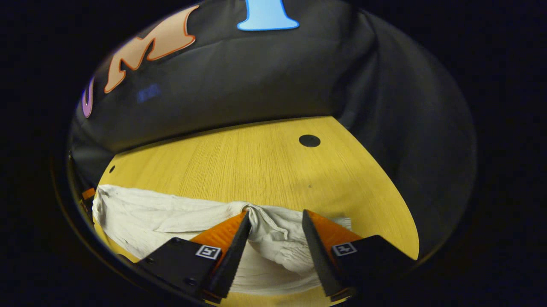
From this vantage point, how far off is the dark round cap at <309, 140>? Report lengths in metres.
0.34 metres
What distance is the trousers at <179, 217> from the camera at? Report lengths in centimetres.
17 centimetres
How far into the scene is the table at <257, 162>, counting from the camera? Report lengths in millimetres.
285 millimetres
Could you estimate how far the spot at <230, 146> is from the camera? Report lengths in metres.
0.32 metres
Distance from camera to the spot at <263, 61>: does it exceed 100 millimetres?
yes
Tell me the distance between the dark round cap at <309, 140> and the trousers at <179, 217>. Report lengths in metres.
0.35 metres
